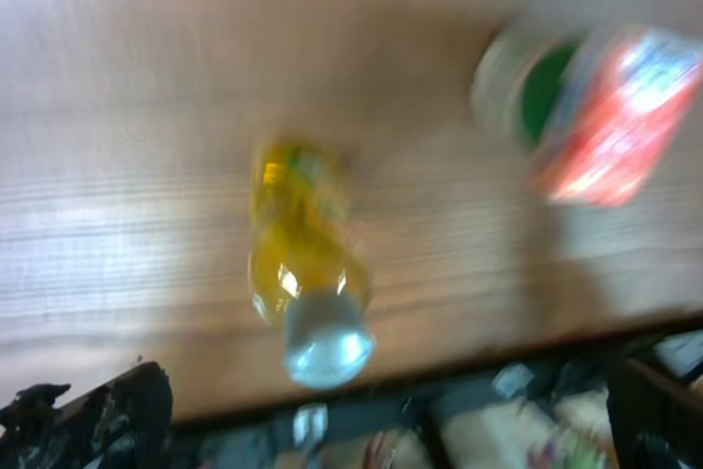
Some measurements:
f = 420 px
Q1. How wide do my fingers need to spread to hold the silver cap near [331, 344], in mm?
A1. 31 millimetres

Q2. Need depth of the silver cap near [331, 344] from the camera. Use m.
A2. 0.146 metres

